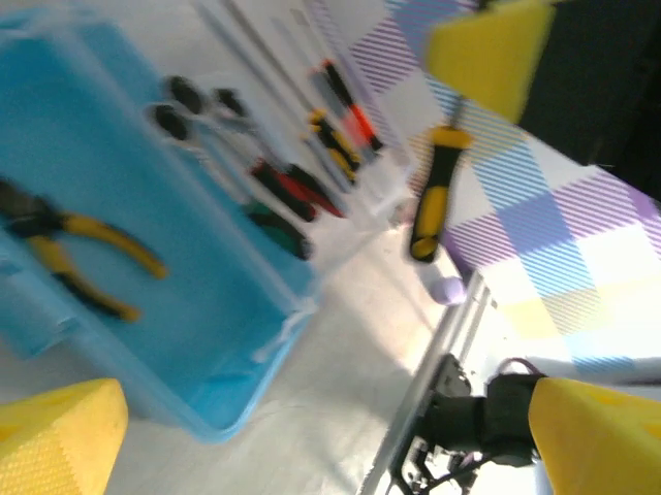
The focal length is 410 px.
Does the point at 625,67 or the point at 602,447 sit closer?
the point at 602,447

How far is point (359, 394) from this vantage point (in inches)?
17.14

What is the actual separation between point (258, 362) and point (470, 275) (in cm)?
54.2

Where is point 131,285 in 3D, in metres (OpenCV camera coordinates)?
(-0.142, 0.027, 0.297)

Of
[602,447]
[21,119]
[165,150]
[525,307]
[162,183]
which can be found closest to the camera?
[602,447]

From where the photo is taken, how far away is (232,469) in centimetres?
31.4

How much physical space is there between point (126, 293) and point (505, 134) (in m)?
0.561

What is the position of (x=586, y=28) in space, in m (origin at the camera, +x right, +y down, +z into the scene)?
(0.078, -0.066, 0.119)

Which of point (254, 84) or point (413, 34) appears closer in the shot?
point (254, 84)

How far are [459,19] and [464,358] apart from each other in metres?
0.559

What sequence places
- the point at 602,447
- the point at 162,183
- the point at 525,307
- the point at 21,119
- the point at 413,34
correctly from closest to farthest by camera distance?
the point at 602,447, the point at 21,119, the point at 162,183, the point at 413,34, the point at 525,307

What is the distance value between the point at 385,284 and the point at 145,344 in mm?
315

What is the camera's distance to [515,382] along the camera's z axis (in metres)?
0.424

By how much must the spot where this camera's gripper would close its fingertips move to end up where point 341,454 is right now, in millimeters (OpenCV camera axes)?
(16, 165, 300)

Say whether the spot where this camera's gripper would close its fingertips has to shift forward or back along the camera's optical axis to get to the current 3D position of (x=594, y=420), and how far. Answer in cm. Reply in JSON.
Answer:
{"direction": "back", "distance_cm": 1.9}

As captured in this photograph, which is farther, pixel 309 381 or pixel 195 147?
pixel 309 381

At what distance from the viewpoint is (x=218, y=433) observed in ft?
0.785

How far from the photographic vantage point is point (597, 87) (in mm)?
126

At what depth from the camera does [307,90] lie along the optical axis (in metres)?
0.329

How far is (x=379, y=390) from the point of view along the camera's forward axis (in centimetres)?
45.9

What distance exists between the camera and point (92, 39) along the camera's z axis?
25.9 cm

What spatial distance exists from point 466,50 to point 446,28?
0.010 meters

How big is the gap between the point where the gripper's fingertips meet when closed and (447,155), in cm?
10.9

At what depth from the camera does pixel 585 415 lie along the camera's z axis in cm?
7.6

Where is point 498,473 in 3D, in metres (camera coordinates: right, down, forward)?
(0.253, 0.328, 0.584)

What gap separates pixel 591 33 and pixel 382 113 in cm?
59.4

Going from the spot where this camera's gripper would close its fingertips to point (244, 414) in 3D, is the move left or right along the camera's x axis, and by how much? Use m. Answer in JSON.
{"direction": "left", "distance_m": 0.052}
